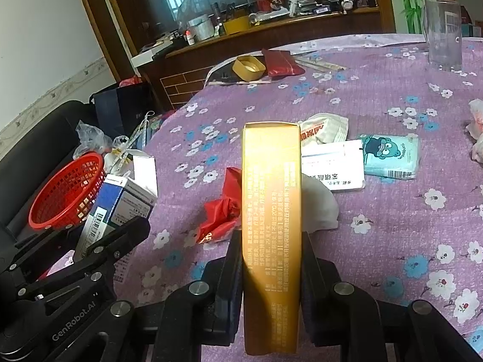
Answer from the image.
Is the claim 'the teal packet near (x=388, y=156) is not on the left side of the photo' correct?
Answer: yes
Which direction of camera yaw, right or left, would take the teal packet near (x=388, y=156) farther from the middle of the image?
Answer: left
